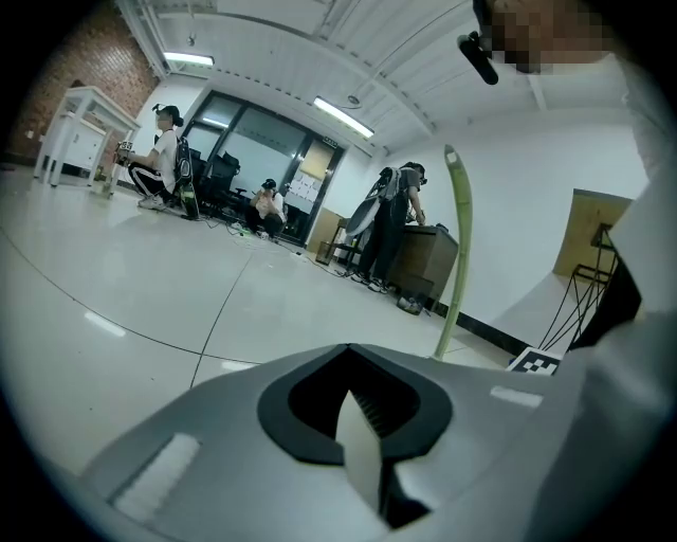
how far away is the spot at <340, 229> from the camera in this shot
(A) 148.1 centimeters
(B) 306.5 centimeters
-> (B)
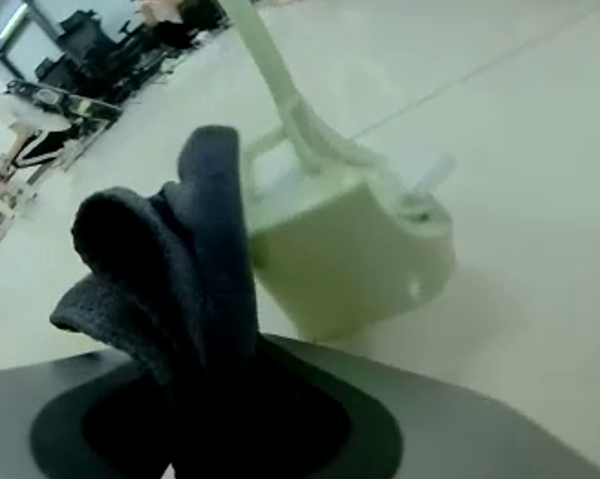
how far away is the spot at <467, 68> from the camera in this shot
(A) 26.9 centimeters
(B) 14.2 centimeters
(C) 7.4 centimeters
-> (A)
